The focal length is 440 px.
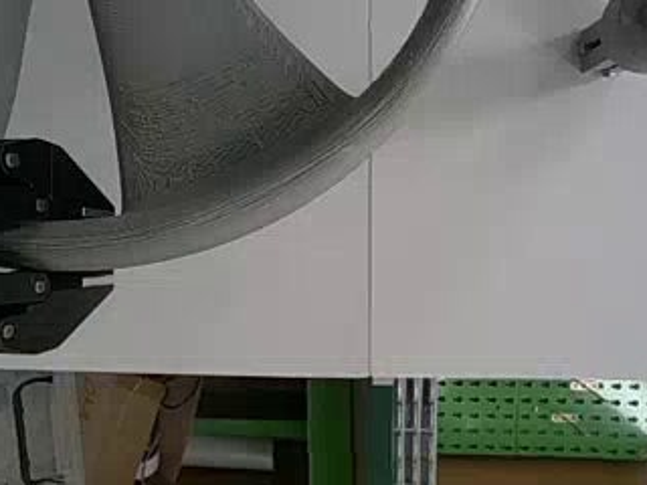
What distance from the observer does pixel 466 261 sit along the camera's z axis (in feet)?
1.340

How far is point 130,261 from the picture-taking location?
0.118 m

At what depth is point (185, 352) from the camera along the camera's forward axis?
1.365ft

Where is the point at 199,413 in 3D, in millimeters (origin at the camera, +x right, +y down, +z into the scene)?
(-342, 469, 1167)

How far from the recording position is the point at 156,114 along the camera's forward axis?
14.1 centimetres

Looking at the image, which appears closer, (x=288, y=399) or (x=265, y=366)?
(x=265, y=366)

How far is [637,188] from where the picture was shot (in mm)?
403

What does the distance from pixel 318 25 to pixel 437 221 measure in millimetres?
206

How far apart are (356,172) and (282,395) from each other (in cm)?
101.0

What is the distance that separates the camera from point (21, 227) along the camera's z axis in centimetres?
10.9

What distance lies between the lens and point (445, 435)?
1310mm

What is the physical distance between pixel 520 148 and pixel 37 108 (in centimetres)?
45.3

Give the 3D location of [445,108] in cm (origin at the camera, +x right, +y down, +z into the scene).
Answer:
(10.8, -11.9, 39.7)

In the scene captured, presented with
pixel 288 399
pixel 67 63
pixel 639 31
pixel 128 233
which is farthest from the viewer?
pixel 288 399

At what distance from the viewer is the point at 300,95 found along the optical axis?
14.7 cm

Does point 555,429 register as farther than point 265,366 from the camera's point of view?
Yes

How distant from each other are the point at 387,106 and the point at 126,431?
82.6 centimetres

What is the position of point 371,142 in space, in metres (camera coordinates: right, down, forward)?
(0.013, -0.028, 0.125)

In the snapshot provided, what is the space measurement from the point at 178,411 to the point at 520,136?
2.707 feet

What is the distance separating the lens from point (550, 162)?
401 millimetres

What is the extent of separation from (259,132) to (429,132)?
0.287 meters

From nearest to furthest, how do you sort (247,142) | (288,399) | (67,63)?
(247,142) → (67,63) → (288,399)

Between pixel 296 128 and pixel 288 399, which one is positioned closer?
pixel 296 128
